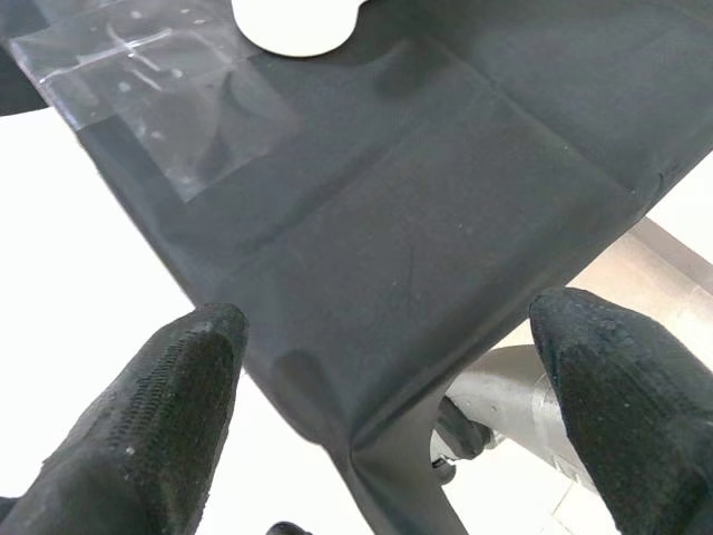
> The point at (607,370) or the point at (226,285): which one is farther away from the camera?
The point at (226,285) sits farther back.
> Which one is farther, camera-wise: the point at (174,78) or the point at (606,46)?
The point at (606,46) is the farther one.
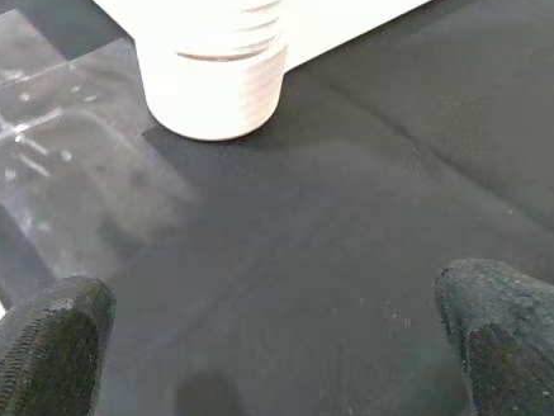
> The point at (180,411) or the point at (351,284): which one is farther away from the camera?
The point at (351,284) sits farther back.
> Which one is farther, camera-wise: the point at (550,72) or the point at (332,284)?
The point at (550,72) is the farther one.
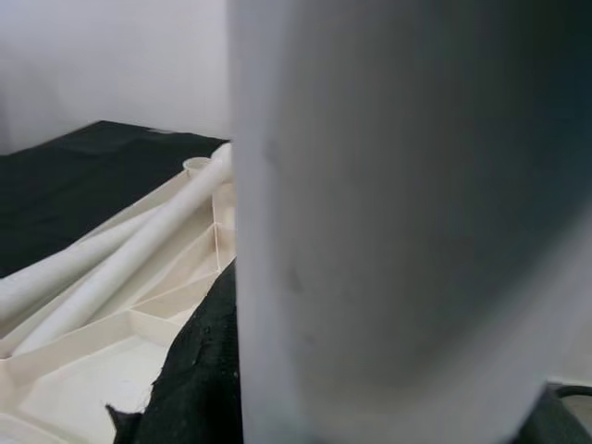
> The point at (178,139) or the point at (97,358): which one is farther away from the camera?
The point at (178,139) sits farther back.
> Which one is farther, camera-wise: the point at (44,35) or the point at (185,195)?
The point at (44,35) is the farther one.
